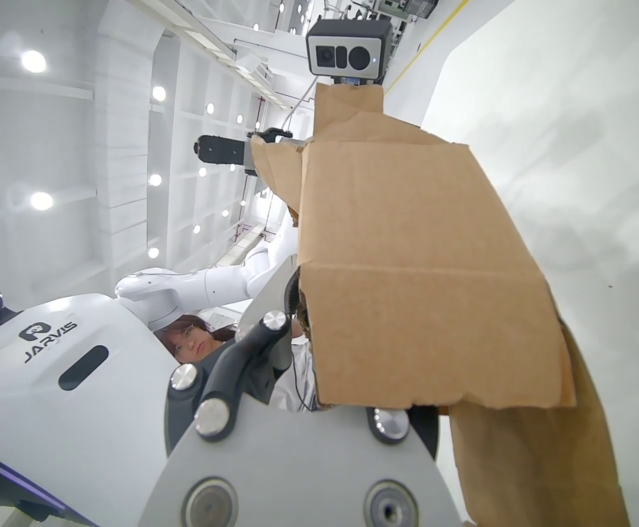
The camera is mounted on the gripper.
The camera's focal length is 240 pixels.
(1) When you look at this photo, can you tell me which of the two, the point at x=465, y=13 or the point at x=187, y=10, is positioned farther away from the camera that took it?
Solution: the point at x=187, y=10
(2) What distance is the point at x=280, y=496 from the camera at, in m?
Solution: 0.05 m
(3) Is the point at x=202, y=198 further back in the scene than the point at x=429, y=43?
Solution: yes
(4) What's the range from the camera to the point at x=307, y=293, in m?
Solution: 0.07 m
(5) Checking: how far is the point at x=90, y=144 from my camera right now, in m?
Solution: 3.54 m
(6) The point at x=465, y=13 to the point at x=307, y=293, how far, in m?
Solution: 2.47 m
